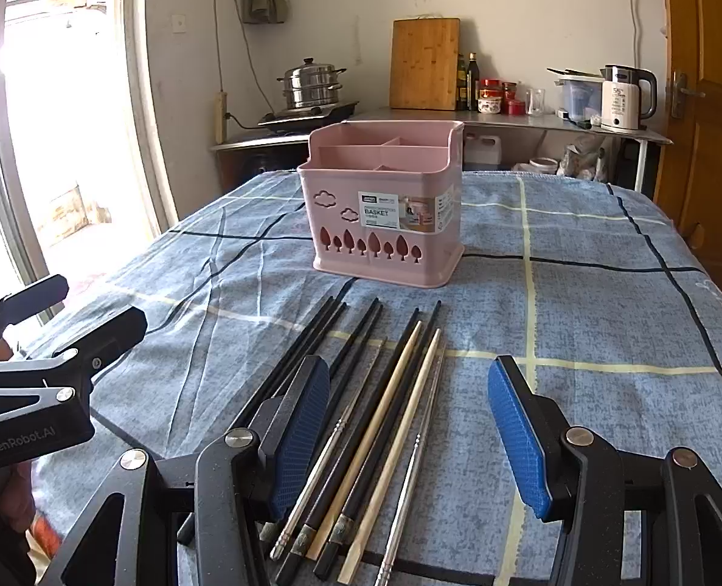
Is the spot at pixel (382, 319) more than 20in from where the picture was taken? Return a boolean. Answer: False
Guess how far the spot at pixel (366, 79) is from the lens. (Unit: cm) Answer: Relative to the camera, the spot at pixel (366, 79) sits at a depth of 159.1cm.
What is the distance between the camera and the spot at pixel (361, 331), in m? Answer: The range from the camera to the spot at pixel (361, 331) is 0.300m.
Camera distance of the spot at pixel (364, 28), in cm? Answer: The spot at pixel (364, 28) has a depth from the camera of 145.1cm.
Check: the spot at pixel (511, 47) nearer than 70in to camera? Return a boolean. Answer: True
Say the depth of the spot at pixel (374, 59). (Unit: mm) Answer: In this image, the depth of the spot at pixel (374, 59) is roughly 1522mm.
